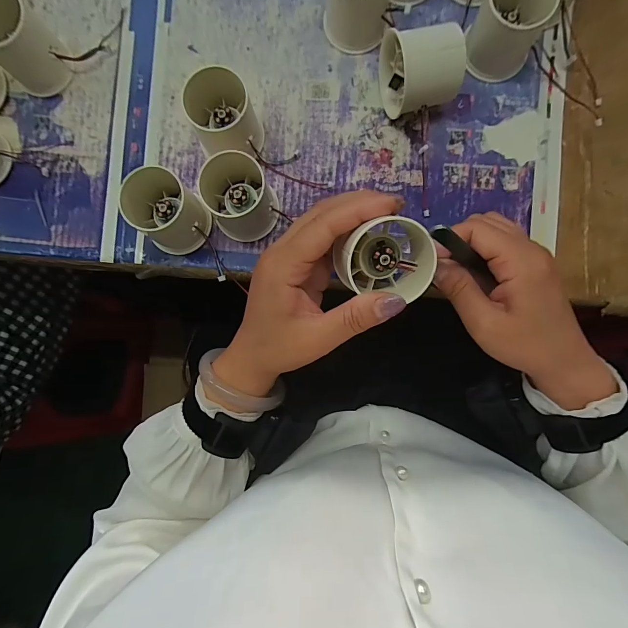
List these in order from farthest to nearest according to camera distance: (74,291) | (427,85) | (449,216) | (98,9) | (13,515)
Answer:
1. (13,515)
2. (74,291)
3. (98,9)
4. (449,216)
5. (427,85)

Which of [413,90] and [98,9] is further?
[98,9]

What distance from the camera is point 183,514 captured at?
0.257 meters

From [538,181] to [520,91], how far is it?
0.080 meters

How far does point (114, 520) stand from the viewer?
0.886 feet

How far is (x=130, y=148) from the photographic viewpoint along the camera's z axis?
327 mm

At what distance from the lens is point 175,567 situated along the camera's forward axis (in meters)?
0.182

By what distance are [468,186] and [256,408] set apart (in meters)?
0.257

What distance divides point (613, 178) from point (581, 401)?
20.7 cm

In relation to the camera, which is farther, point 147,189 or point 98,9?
point 98,9

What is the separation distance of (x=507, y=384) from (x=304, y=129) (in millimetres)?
280

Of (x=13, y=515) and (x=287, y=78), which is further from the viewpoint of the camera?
(x=13, y=515)

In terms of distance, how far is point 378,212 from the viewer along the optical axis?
201 mm

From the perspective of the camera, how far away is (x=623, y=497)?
0.228 metres

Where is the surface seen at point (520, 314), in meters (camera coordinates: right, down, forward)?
(0.124, 0.001, 0.206)

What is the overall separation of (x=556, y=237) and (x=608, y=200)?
54 millimetres

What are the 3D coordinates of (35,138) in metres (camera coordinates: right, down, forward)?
(-0.251, -0.156, 0.333)

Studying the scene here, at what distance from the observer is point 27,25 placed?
0.301 meters

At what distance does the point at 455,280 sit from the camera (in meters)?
0.230

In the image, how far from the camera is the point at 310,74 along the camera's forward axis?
0.326 m

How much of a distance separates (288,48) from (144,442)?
0.359m

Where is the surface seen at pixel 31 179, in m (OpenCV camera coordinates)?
(-0.253, -0.119, 0.329)

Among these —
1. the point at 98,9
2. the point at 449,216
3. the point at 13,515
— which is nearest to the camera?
the point at 449,216
